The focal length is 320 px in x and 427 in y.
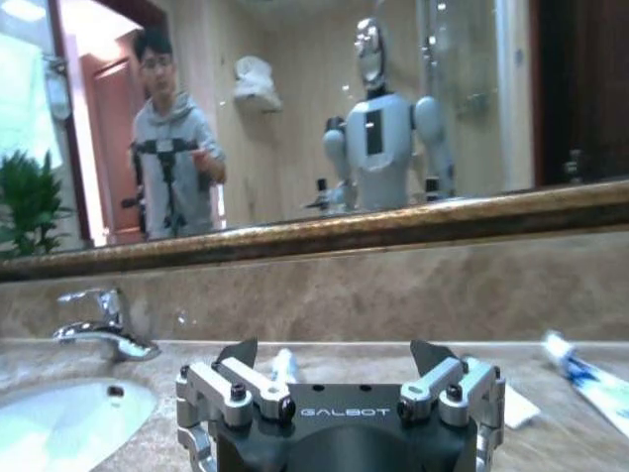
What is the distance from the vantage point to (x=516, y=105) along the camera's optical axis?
1871mm

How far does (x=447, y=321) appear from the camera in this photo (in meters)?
0.53

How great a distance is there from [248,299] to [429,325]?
1.147ft

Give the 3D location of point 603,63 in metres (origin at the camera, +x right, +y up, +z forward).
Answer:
(1.006, 0.449, 1.115)

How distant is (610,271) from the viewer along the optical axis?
0.45 meters

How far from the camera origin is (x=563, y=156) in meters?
1.39

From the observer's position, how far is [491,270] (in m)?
0.51

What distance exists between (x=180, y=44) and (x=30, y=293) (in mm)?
1864

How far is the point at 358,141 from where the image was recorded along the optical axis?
4.575ft

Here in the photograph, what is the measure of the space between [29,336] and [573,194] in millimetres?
1275

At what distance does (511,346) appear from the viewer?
49.6 cm

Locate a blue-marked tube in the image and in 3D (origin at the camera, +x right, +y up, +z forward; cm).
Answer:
(582,380), at (32.1, -12.9, 37.7)

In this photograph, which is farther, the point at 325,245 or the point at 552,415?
the point at 325,245

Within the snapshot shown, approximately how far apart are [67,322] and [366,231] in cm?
81.2

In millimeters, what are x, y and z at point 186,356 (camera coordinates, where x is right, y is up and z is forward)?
(-256, -181, 644)

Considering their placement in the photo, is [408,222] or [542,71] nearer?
[408,222]

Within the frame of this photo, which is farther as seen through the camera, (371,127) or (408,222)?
(371,127)

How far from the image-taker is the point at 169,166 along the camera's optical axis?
165.9 centimetres
